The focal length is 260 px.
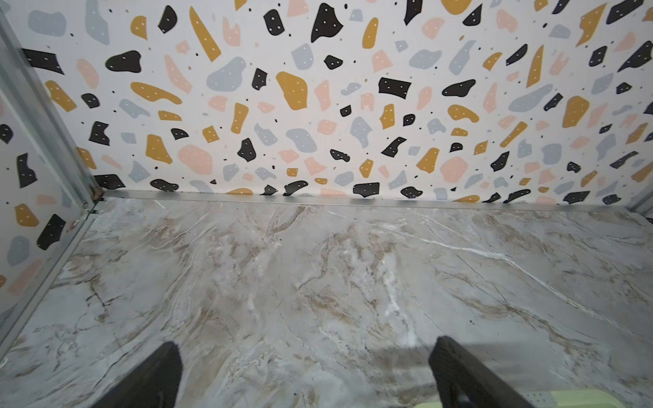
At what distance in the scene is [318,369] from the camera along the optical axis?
0.303 m

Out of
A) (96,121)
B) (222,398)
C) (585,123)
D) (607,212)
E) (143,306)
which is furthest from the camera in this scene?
(607,212)

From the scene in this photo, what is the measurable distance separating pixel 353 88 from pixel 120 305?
43.4 cm

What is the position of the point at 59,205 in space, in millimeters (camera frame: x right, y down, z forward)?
(-452, 2, 400)

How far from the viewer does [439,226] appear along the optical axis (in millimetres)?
508

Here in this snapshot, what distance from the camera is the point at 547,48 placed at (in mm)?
419

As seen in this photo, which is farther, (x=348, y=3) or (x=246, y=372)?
(x=348, y=3)

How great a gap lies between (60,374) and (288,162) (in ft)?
1.303

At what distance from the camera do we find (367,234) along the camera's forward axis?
18.28 inches

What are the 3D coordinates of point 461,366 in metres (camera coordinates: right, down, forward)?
(0.040, 0.046, 0.081)

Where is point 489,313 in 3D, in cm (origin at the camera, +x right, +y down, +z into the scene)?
(23.6, 14.9, 39.5)

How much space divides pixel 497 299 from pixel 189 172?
0.552 meters

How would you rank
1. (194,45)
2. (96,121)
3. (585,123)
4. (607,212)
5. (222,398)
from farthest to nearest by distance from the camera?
(607,212)
(585,123)
(96,121)
(194,45)
(222,398)

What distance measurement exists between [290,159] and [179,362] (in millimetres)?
411

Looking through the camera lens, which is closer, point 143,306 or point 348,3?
point 143,306

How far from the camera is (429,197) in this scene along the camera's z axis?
1.950 feet

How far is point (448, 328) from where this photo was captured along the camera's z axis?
0.368 meters

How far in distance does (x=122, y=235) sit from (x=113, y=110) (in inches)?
7.11

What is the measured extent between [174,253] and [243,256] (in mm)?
103

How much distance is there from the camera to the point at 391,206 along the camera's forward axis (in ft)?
1.732

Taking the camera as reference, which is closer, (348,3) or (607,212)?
(348,3)

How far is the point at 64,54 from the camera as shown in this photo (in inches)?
12.44

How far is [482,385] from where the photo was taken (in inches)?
2.86
